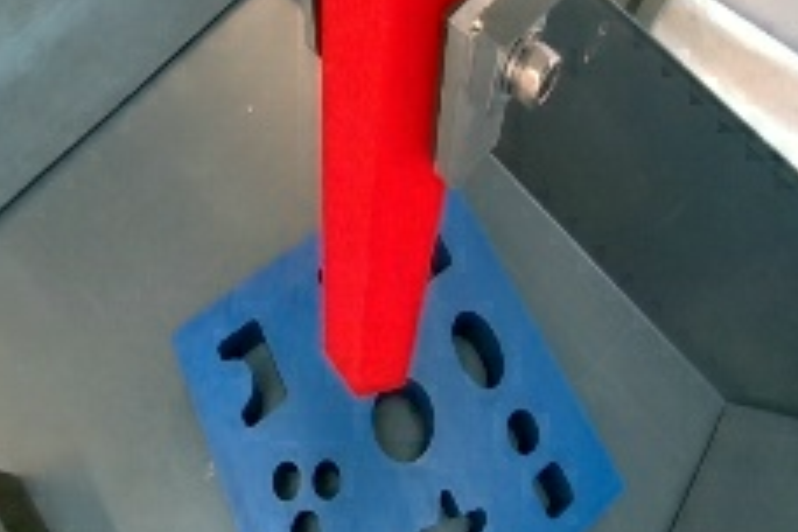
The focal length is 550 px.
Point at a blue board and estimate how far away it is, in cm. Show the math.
Position in the image: (453, 491)
Edge pixels: (229, 497), (562, 377)
Apparent size = sqrt((562 - 229)**2 + (497 - 377)**2) = 354 px
True size ~ 23.5 cm
Depth = focal length * true size / apparent size = 550 * 23.5 / 354 = 36.5 cm
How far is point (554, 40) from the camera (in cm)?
42.2
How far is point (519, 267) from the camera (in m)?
0.469
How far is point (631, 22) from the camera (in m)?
0.376
